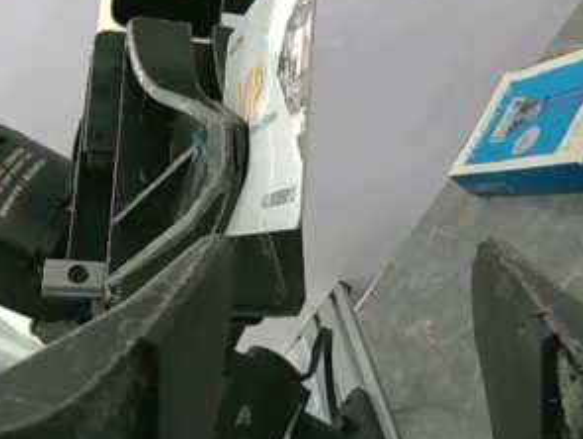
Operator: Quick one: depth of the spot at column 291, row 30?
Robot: 0.150 m
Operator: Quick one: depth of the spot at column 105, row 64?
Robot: 0.267 m
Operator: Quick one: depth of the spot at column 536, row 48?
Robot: 0.781 m
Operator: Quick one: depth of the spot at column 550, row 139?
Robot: 0.542 m
